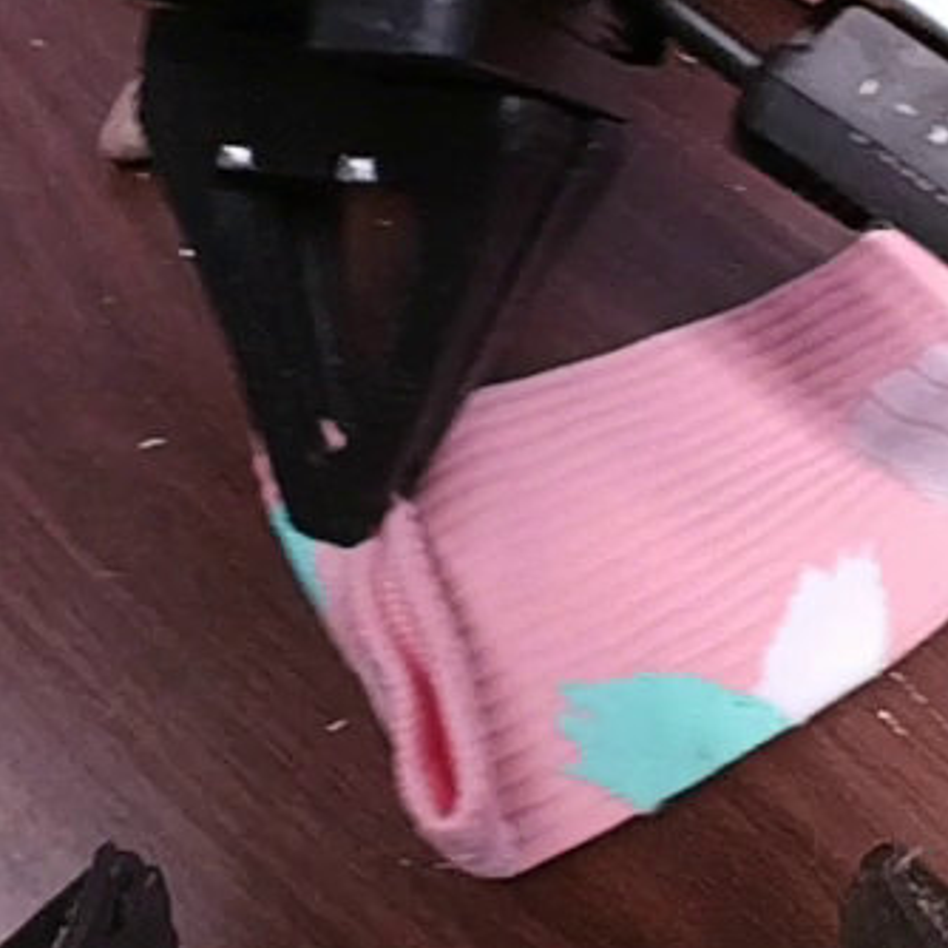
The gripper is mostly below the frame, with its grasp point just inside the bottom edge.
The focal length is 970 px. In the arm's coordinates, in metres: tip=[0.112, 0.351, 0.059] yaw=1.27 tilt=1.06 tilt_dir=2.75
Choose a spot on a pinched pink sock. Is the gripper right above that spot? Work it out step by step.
Pinched pink sock: pixel (665, 543)
Spot straight below the gripper: (452, 944)
Gap right in the picture ≈ 0.039 m
Gap up in the picture ≈ 0.072 m
Picture right, in the arm's axes = (cos(yaw), sin(yaw)) = (cos(1.27), sin(1.27)) = (0.296, 0.955)
Picture up, in the arm's axes = (-sin(yaw), cos(yaw)) = (-0.955, 0.296)
Move = gap right * picture right + gap up * picture up = 0.039 * (0.296, 0.955) + 0.072 * (-0.955, 0.296) = (-0.057, 0.059) m
Goal = tip + move = (0.112, 0.351) + (-0.057, 0.059) = (0.055, 0.410) m
Length of the move = sqrt((-0.057)^2 + 0.059^2) = 0.082 m
Lined up (within 0.02 m)? 0.082 >= 0.02, so no
